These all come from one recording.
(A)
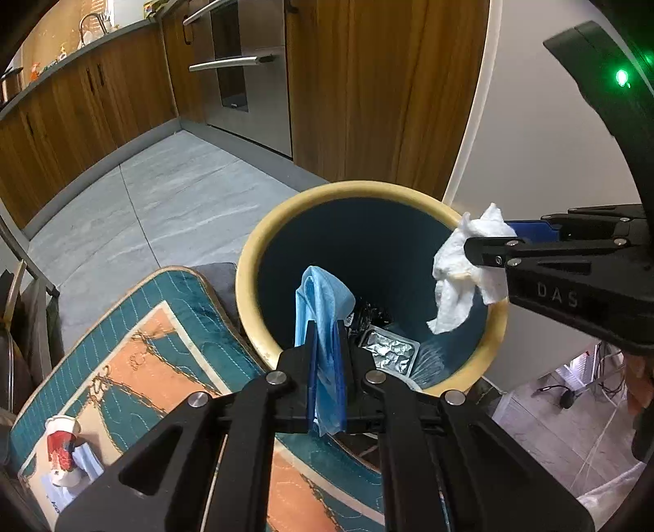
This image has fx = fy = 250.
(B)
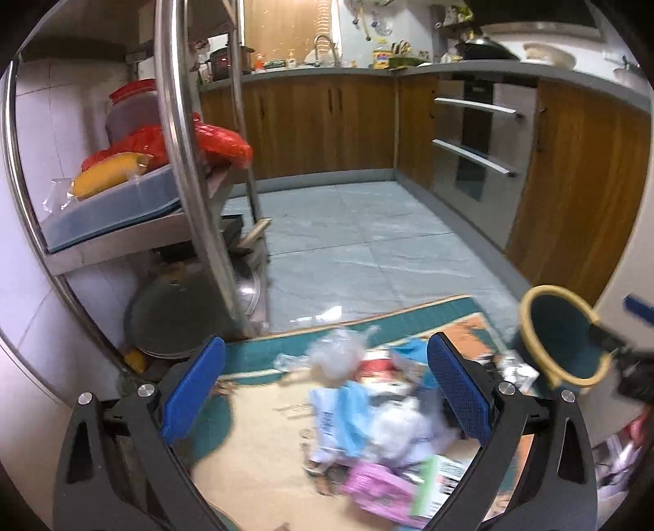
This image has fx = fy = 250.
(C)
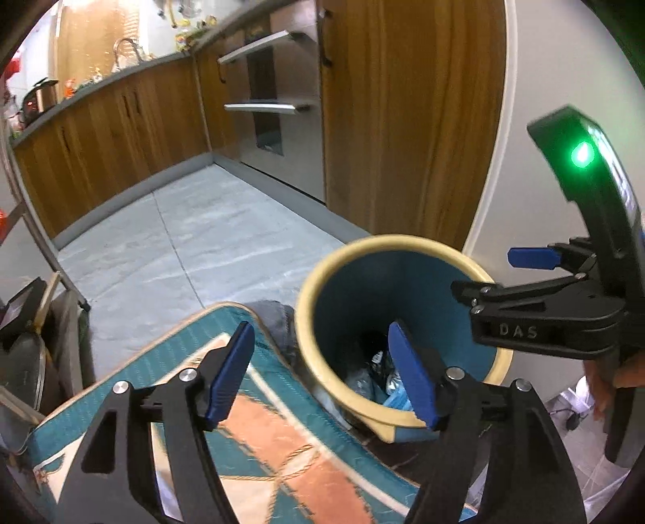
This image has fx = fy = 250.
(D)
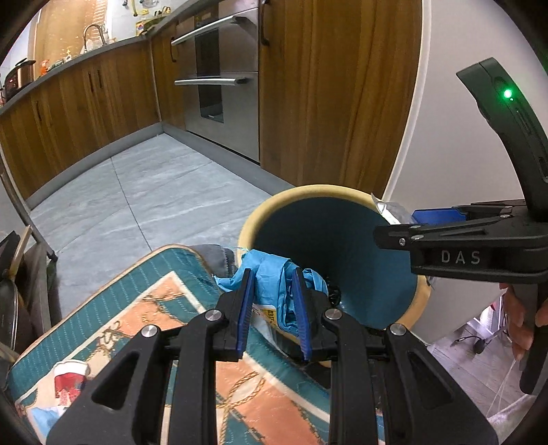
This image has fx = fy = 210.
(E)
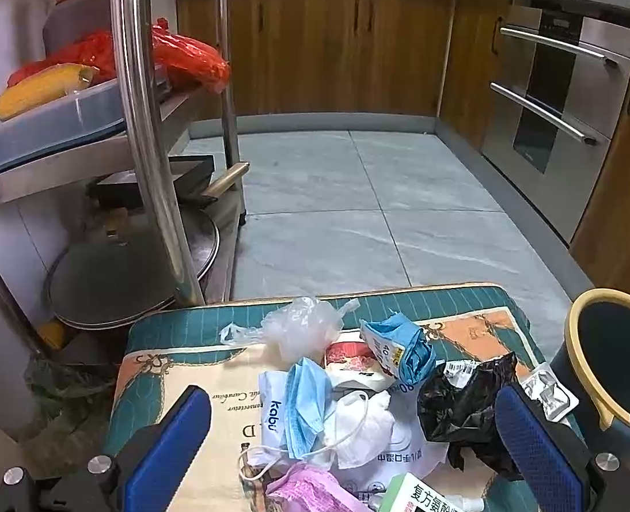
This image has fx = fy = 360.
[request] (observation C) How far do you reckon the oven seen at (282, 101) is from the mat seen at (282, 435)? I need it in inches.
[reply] 30.2 inches.
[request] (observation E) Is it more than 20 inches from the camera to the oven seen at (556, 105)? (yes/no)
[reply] Yes.
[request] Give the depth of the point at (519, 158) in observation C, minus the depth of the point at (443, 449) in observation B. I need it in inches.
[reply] -1.7 inches.
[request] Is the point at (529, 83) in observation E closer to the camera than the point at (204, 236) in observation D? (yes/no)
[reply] No.
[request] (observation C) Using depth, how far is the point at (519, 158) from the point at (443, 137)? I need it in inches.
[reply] 7.4 inches.
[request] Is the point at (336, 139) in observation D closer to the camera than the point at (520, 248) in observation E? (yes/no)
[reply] Yes.
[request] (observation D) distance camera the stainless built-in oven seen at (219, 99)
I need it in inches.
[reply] 26.0 inches.
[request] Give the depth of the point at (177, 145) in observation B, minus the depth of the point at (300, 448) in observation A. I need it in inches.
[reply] 2.1 inches.
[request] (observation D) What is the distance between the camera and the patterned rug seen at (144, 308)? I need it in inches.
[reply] 8.1 inches.
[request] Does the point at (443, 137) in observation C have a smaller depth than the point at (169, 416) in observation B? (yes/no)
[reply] No.
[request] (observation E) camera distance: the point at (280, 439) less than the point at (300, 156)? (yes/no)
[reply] Yes.
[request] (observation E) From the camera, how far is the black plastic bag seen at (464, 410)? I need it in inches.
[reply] 9.8 inches.
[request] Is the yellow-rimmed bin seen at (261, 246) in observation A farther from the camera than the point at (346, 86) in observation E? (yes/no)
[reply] No.
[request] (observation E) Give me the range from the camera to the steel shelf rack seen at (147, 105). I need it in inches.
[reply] 11.1 inches.
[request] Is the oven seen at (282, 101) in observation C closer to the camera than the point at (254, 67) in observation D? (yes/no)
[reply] No.
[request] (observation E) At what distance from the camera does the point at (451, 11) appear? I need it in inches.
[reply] 48.9 inches.
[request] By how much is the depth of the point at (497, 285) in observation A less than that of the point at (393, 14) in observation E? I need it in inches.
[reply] 44.7 inches.
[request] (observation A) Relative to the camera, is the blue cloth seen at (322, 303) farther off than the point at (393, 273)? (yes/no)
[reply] No.
